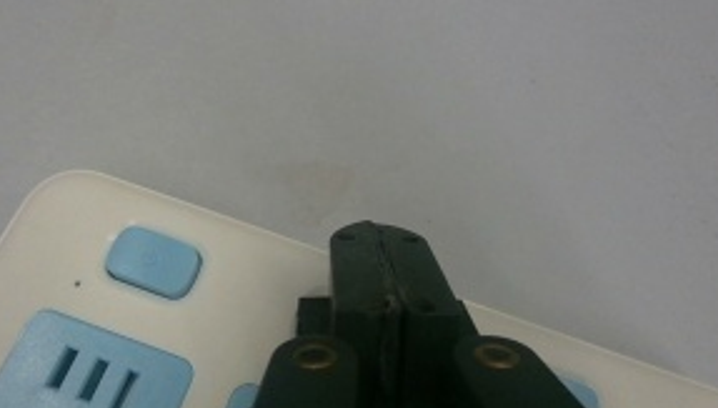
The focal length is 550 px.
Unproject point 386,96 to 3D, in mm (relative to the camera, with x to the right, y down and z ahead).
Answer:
(8, -32, 168)

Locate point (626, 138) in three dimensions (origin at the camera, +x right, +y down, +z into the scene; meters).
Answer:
(0.081, -0.019, 0.172)

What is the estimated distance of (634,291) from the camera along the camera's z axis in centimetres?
15.0

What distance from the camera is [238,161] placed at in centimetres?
15.1

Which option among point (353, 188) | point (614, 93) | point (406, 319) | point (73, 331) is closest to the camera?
point (406, 319)

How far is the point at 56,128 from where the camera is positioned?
149mm

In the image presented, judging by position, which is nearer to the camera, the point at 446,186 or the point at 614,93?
the point at 446,186

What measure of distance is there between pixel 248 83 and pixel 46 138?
0.194ft

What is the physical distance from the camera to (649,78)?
0.184m

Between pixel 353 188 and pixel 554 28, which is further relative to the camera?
pixel 554 28

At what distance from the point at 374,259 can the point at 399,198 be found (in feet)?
0.217

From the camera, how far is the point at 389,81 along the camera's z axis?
6.70 inches

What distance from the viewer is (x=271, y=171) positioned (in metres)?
0.151

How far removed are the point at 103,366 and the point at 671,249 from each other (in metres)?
0.149

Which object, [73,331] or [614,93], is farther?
[614,93]

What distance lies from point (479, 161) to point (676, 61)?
0.082m

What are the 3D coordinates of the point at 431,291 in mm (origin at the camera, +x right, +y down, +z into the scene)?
(10, 13, 79)

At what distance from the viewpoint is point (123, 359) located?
0.321ft

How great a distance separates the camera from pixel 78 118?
15.1 cm

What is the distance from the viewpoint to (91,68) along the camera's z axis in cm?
15.9

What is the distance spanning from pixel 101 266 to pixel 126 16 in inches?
3.84

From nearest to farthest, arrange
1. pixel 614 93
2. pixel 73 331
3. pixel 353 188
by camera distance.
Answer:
1. pixel 73 331
2. pixel 353 188
3. pixel 614 93

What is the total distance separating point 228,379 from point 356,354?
1.61 inches
